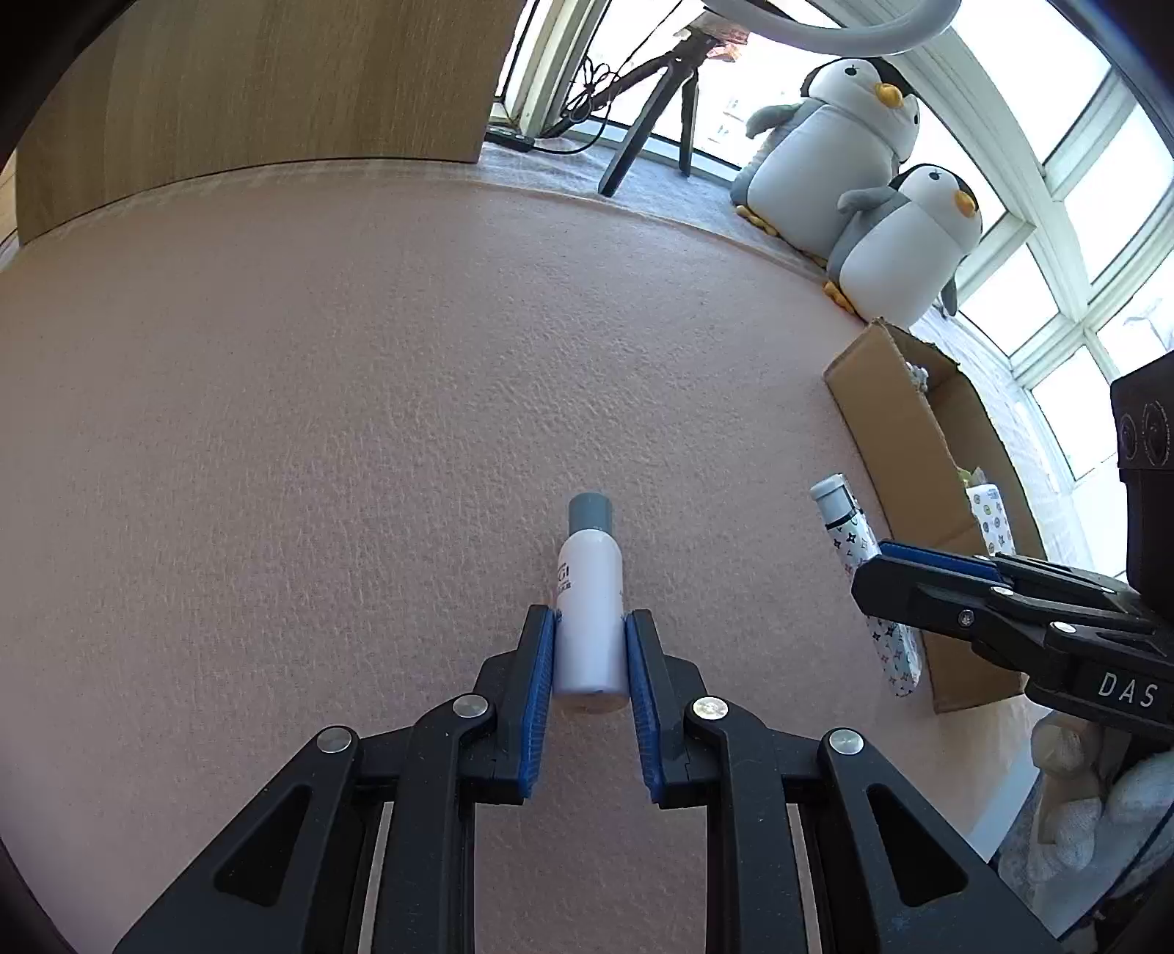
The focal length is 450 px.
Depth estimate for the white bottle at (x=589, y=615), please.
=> 117 millimetres
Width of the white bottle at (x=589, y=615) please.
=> 19 millimetres
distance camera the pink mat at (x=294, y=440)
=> 145 millimetres
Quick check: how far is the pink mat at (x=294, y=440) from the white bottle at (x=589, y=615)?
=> 128 millimetres
